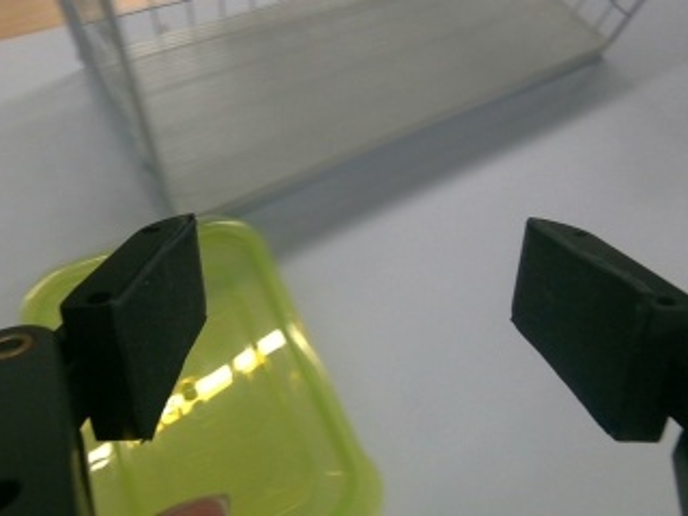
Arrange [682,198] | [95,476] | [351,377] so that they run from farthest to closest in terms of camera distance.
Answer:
[682,198]
[351,377]
[95,476]

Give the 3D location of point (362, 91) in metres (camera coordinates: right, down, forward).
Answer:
(0.013, -0.119, 0.334)

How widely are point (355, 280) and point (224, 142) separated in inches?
4.73

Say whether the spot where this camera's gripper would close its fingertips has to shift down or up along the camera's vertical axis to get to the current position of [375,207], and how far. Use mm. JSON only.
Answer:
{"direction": "up", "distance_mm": 28}

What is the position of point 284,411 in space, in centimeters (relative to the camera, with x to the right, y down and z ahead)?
(-3.0, 7.8, 23.5)

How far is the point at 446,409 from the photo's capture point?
0.818 ft

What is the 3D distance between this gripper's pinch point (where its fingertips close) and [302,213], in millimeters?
188

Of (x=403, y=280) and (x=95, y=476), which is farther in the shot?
(x=403, y=280)

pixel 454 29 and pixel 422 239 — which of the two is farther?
pixel 454 29

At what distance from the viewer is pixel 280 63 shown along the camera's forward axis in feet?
1.10

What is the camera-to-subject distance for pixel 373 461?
0.757 ft

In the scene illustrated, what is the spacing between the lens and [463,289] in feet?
0.94

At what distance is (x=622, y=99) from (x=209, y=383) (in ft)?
1.29

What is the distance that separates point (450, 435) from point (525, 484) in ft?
0.14

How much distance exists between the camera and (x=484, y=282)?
291mm

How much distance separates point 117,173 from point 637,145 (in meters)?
0.38

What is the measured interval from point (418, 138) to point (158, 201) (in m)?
0.18

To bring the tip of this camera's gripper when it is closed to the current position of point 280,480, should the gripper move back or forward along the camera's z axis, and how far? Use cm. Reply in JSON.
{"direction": "forward", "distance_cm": 11.2}

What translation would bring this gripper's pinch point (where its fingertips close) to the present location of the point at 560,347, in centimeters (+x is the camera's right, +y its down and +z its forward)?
(4.2, 2.3, -1.3)

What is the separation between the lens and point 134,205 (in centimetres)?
27.4

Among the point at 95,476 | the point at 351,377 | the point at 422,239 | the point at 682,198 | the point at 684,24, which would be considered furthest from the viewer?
the point at 684,24

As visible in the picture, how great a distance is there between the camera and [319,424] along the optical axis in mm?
235

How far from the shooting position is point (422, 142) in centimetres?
33.6

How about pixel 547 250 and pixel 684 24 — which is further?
pixel 684 24

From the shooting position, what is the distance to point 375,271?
0.924 feet

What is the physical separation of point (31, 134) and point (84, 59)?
72mm

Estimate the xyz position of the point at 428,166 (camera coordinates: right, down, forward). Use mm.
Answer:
(59, -64, 327)
